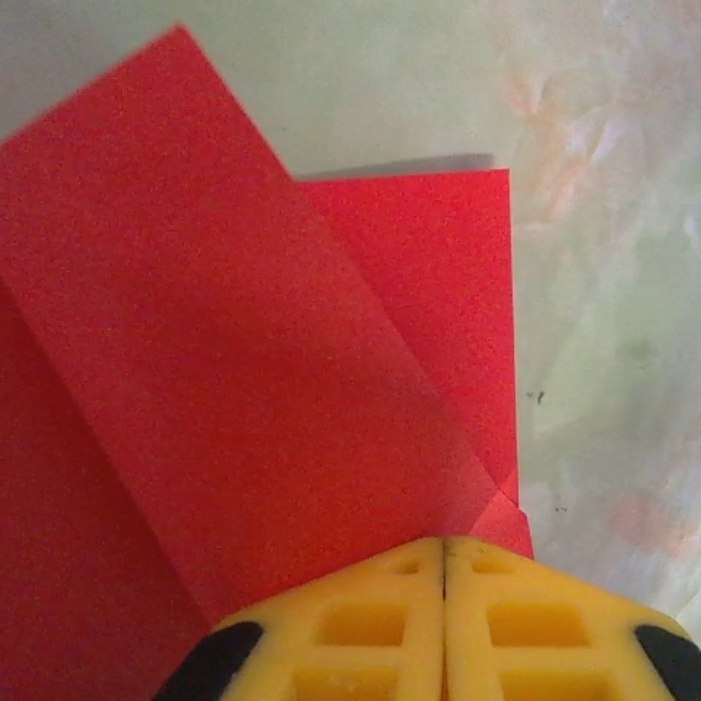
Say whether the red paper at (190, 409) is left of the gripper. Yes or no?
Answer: yes
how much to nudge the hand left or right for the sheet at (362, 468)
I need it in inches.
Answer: left: 0.5
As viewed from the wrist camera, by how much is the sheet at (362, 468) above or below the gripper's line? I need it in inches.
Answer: up: 0.8
